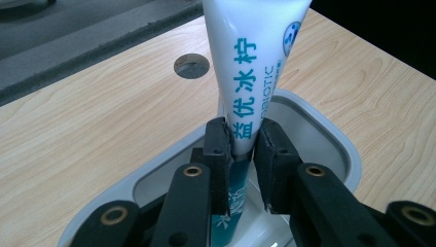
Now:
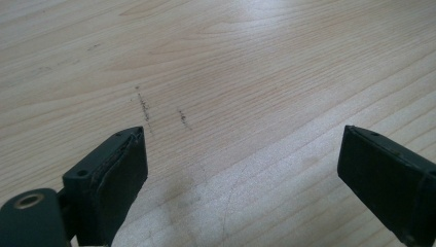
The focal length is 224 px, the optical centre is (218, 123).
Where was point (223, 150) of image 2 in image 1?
out of view
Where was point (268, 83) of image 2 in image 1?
out of view
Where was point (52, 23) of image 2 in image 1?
out of view
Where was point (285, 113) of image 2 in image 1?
out of view
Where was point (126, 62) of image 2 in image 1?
out of view
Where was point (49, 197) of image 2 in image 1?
on the gripper
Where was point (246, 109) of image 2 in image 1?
out of view
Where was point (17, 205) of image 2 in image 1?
on the gripper
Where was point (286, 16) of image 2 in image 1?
out of view
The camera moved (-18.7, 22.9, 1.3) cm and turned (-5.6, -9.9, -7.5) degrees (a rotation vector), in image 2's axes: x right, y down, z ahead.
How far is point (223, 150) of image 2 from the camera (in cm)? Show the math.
Match in image 1: out of view, so can't triangulate
Depth ≈ 13.0 cm
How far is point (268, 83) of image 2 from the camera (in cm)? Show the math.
Match in image 1: out of view, so can't triangulate
Depth ≈ 14.9 cm
